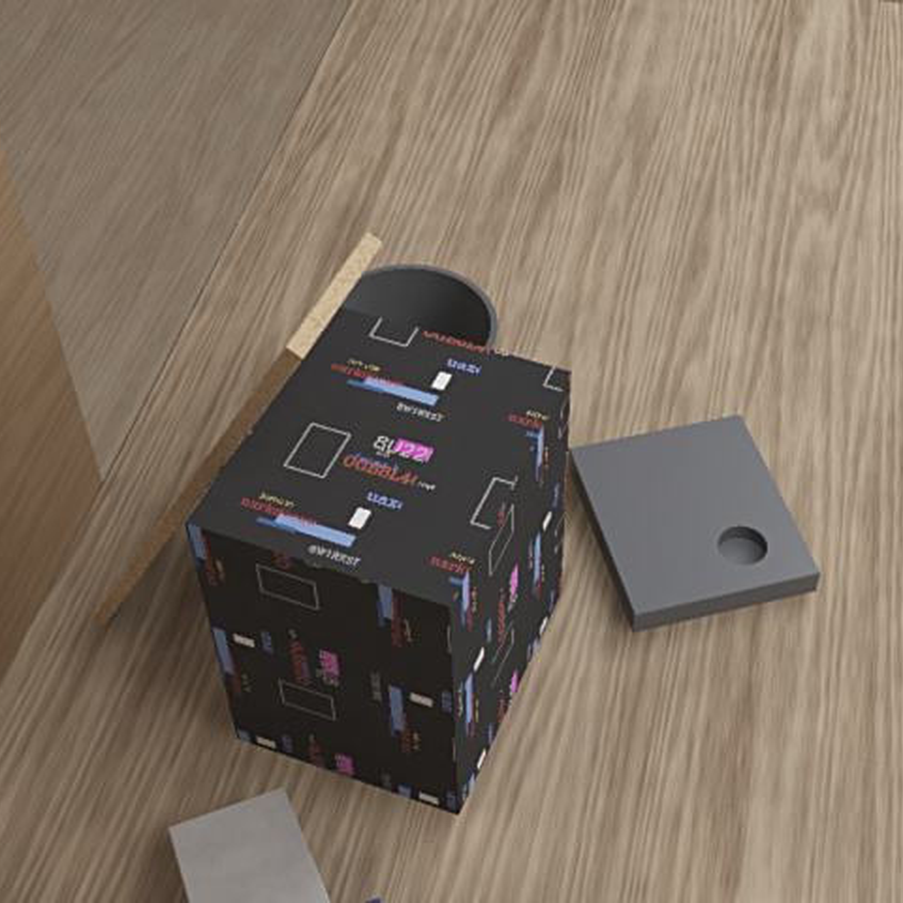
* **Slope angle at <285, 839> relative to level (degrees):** 24
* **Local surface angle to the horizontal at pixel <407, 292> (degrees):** 83
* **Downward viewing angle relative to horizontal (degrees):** 48
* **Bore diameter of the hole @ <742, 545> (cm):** 2.4
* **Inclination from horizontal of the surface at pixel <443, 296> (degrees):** 83
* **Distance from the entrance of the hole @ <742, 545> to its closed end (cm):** 0.9
